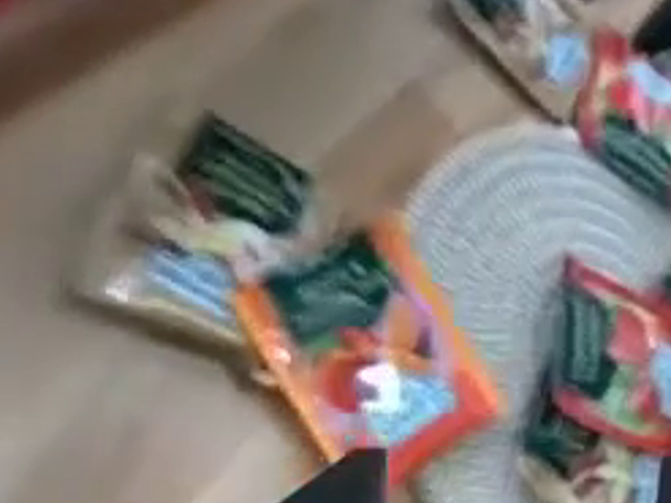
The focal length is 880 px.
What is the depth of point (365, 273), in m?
0.286
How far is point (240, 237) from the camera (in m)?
0.269
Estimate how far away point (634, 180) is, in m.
0.379
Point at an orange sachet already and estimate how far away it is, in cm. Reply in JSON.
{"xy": [365, 352], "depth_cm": 27.6}
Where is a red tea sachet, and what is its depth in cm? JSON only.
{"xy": [620, 382], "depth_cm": 32.9}
